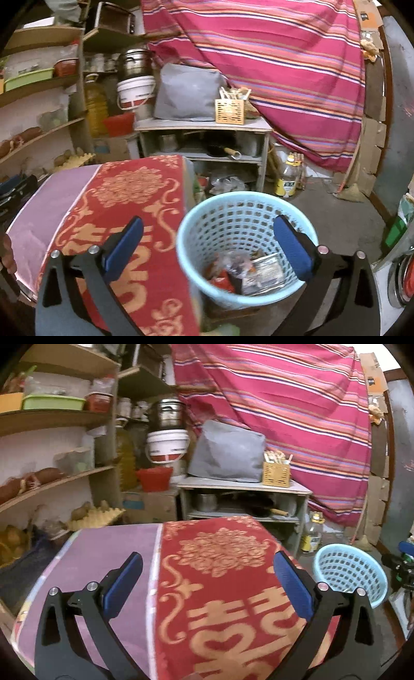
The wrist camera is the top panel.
- Estimate the camera's range to the grey low shelf located at (202, 126).
- 78.4 centimetres
- how far is it the bottle located at (287, 177) to the striped red cloth located at (284, 64)
- 80.2 centimetres
- How far off is the bottle located at (287, 177) from whoever took this picture?
- 99.3 centimetres
- how far is point (214, 68) from the grey low shelf located at (202, 126) in real life
- 52.9 centimetres
- What's the straight distance from point (118, 99) over to the light blue plastic basket located at (207, 232)?
- 117.9 centimetres
